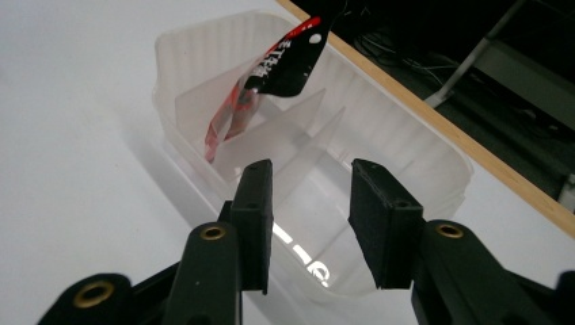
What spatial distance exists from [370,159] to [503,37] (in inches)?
62.38

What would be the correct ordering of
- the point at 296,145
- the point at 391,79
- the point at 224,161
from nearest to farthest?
the point at 224,161 → the point at 296,145 → the point at 391,79

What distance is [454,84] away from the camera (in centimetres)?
155.8

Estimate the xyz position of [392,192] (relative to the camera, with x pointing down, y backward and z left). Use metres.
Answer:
(0.008, -0.079, -0.028)

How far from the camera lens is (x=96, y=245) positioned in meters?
0.21

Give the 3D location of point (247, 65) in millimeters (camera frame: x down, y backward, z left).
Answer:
(-89, -272, 36)

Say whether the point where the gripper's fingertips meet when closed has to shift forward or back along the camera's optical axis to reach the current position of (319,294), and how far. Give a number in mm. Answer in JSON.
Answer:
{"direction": "forward", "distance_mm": 87}

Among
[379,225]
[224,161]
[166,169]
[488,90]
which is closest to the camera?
[379,225]

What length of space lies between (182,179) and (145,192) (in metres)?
0.03

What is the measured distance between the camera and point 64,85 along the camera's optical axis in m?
0.29

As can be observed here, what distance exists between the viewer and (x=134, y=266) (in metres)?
0.21

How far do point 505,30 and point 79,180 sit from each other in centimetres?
172.9

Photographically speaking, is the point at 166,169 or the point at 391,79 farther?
the point at 391,79

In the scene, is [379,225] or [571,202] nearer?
[379,225]

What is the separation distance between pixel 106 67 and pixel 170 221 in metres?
0.20

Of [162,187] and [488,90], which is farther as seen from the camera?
[488,90]

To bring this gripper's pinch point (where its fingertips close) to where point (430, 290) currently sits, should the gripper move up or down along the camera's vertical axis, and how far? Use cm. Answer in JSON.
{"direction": "down", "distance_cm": 2.2}

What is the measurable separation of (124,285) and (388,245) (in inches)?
2.34

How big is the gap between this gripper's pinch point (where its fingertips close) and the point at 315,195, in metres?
0.17

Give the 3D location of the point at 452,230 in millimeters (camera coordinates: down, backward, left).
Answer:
(16, -68, -38)

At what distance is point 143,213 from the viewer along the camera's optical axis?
236mm

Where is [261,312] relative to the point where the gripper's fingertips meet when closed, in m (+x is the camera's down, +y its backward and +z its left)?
(0.104, -0.103, 0.028)

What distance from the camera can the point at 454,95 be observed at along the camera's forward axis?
1716 millimetres

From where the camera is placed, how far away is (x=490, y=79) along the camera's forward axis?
1715mm

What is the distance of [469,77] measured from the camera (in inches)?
71.24

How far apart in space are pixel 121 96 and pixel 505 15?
1.61 meters

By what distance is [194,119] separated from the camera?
257 millimetres
